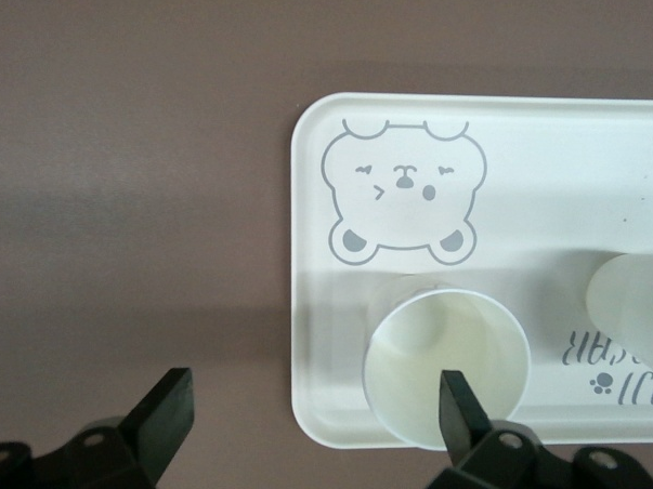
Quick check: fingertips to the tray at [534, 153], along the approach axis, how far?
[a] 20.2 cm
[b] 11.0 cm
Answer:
b
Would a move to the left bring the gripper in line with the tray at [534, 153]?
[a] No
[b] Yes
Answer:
a
